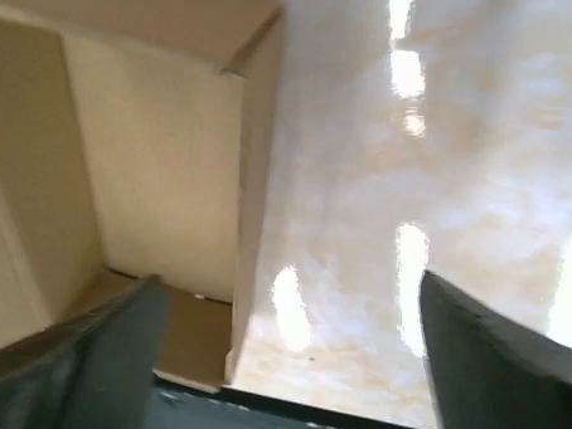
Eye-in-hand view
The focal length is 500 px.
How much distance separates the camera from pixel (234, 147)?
About 21 centimeters from the camera.
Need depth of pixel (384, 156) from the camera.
Maybe 19 centimeters.
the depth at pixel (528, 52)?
It's 15 centimeters away.
